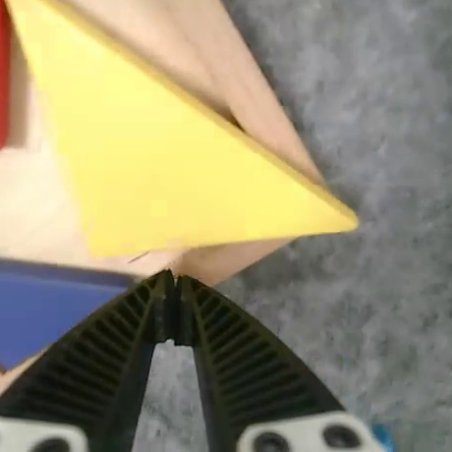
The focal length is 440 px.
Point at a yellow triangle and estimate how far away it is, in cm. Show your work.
Position in the image: (164, 174)
Edge pixels: (86, 232), (187, 92)
Size in the image = √((187 − 86)² + (232 − 92)²) = 173 px
Physical size ≈ 4.5 cm
Distance = focal length × physical size / size in the image = 440 × 4.5 / 173 = 11.4 cm
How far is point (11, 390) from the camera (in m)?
0.082
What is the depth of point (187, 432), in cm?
16.1
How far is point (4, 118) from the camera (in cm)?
10.8
